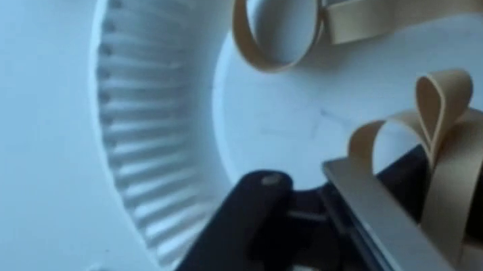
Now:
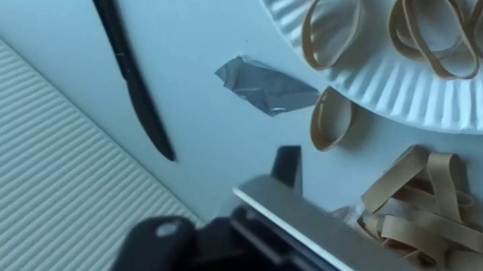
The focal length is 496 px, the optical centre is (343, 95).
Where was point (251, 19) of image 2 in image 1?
[114, 234]
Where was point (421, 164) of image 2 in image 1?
out of view
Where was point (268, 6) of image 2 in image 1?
[140, 229]
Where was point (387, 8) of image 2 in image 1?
hidden
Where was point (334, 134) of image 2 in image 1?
out of view
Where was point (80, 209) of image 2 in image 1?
out of view
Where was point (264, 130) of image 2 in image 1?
out of view
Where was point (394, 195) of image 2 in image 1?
out of view
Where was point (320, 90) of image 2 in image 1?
out of view
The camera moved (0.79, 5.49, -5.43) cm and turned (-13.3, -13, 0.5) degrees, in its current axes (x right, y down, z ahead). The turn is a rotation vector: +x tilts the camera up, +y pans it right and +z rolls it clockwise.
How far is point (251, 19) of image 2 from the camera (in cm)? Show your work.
Match in image 1: (114, 234)
Lens distortion: small
With the camera's turn undone = (114, 234) rotated by (13.3, 13, -0.5) degrees = (246, 111)
Parallax in y = 111 − 19 = 92 px
Pixels from centre = 111 − 95 = 16 px
Depth = (focal length × move down − pixels from centre × move ahead) / parallax = (496 × 5.49 − 16 × (-5.43)) / 92 = (2723.04 − (-86.88)) / 92 = 2809.92 / 92 = 30.5 cm
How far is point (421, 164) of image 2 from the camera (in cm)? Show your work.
Match in image 1: out of view, so can't triangulate
Depth ≈ 29.7 cm
